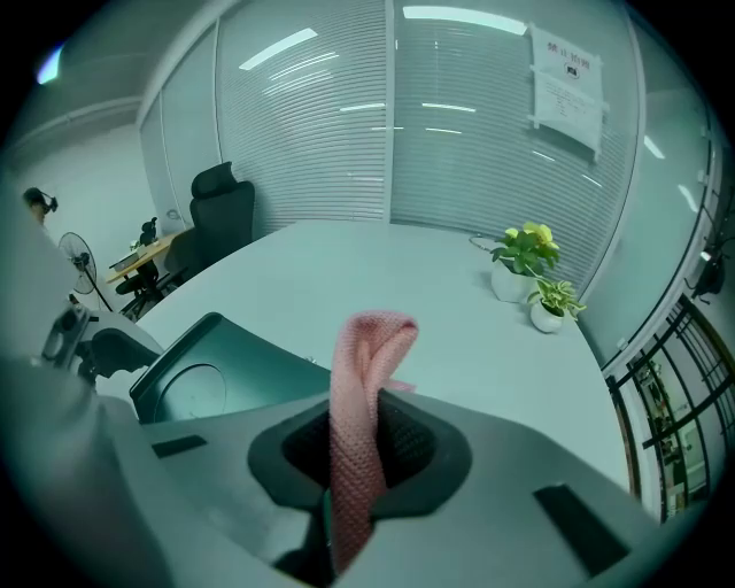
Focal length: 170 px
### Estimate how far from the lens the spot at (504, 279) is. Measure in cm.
26.8 cm

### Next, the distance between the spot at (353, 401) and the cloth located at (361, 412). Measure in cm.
0.6 cm

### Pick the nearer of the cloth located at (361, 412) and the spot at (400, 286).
the cloth located at (361, 412)

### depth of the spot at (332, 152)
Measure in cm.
59.8 cm

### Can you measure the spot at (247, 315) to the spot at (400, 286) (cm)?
28.3 cm

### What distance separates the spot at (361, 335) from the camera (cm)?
9.8 cm

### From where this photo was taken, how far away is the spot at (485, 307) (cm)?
27.9 cm

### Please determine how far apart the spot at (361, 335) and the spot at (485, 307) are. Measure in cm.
28.3 cm

